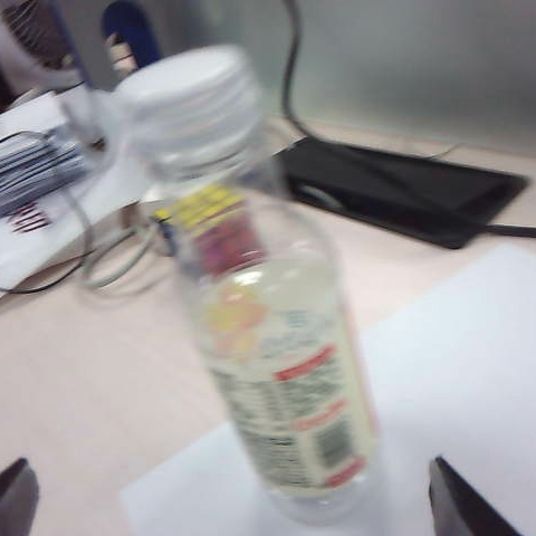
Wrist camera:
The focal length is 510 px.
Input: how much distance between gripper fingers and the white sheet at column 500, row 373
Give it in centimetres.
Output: Approximately 22.6 centimetres.
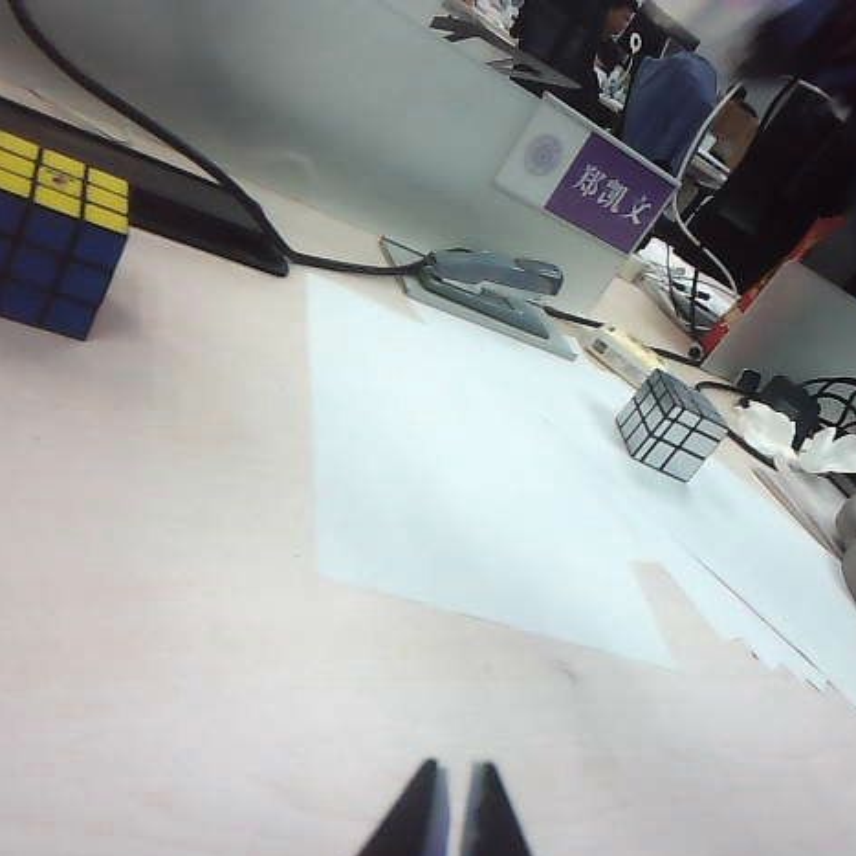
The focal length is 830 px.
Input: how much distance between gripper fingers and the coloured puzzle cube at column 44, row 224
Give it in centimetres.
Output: Approximately 34.2 centimetres.
